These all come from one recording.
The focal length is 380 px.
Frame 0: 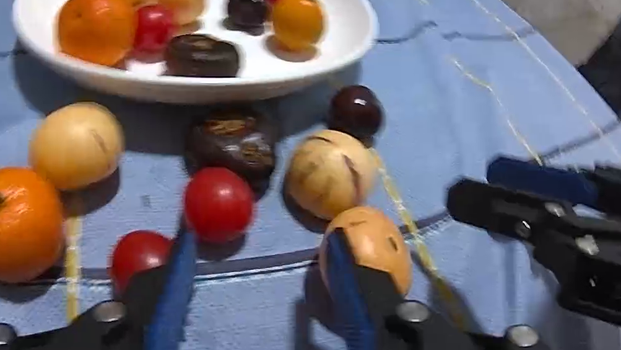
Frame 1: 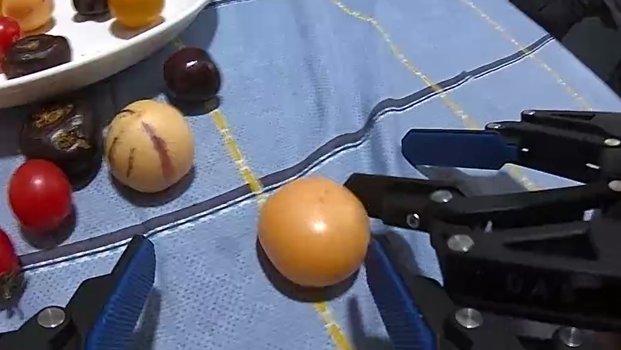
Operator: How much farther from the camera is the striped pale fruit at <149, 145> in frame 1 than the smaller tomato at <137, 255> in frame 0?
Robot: 2.3 cm
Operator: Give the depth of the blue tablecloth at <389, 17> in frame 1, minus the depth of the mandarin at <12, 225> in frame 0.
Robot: 18.4 cm
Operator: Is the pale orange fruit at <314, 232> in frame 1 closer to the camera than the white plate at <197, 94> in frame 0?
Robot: yes
